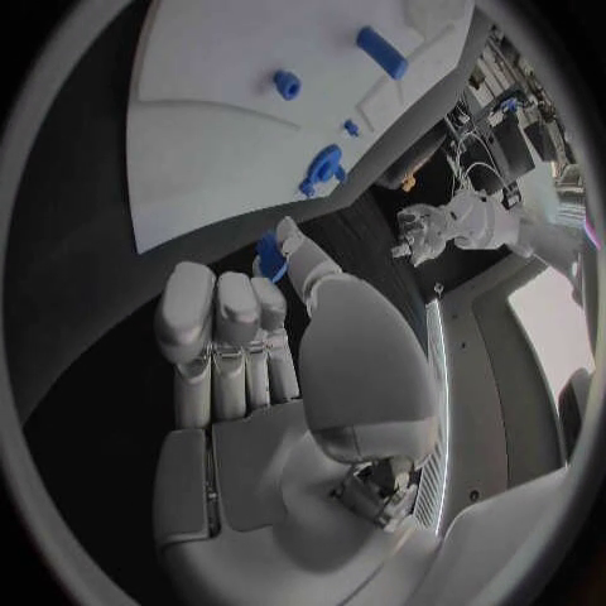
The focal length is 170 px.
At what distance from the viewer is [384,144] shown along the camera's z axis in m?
0.318

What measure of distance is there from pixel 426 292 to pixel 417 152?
2.274 metres

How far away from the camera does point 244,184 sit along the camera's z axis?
15.8 cm

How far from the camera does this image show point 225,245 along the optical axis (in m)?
0.246

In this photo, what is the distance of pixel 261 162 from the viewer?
147 millimetres

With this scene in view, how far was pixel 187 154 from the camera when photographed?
8.4 cm

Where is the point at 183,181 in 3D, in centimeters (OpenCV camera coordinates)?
(-8.6, -7.3, 9.9)

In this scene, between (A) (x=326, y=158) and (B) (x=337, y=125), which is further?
(A) (x=326, y=158)

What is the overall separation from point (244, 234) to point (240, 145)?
160mm

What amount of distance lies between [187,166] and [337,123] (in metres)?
0.172

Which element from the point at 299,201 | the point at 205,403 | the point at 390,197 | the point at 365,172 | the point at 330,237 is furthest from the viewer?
the point at 390,197

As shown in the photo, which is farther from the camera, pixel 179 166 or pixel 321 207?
pixel 321 207

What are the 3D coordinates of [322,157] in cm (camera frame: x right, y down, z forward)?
(3.3, -15.6, 19.6)

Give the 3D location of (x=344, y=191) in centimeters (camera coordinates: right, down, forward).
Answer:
(14.3, -27.4, 47.2)

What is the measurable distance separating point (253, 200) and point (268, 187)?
0.023 metres

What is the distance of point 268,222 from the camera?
294 mm

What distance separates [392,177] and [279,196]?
1.371 meters

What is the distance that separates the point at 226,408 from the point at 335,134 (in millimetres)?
256

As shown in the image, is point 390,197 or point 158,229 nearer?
point 158,229

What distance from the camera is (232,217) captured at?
199mm

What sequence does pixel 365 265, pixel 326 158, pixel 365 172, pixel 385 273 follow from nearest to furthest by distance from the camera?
pixel 326 158
pixel 365 172
pixel 365 265
pixel 385 273

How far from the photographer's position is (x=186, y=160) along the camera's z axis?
0.088 meters

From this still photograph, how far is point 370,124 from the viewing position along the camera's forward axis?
0.185 m
